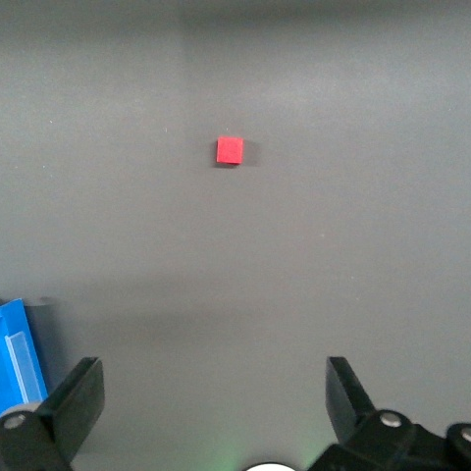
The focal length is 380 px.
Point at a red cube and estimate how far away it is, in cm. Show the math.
Position in the image: (228, 146)
Edges: (230, 136), (230, 163)
Span in the image = 163 - 136 = 27 px
Actual span ≈ 3.8 cm
Depth = focal length · actual span / span in the image = 380 · 3.8 / 27 = 53.5 cm
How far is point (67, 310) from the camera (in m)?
0.639
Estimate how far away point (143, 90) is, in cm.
56.5
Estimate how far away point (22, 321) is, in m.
0.606
